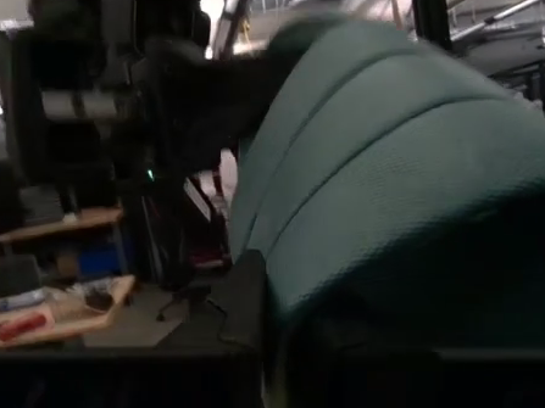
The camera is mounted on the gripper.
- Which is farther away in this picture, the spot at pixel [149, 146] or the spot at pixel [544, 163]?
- That's the spot at pixel [149, 146].
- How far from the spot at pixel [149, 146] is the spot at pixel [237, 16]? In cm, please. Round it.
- ~275 cm
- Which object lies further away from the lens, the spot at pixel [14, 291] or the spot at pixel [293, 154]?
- The spot at pixel [14, 291] is the more distant one.
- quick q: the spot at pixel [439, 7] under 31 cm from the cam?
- Nope
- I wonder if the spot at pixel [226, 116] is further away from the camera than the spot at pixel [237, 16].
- Nope
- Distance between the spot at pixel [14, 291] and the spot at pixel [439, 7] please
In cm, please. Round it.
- approx 260 cm
